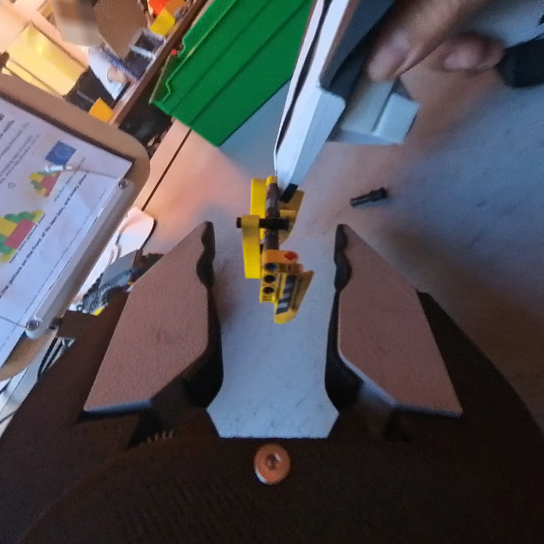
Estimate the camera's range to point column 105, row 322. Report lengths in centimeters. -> 8.2
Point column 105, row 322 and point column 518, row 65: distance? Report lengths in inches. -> 8.6
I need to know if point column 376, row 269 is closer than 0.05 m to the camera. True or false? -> False
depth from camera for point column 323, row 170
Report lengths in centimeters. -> 24.3
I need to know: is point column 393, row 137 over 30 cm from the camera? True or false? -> False
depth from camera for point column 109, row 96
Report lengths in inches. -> 93.8
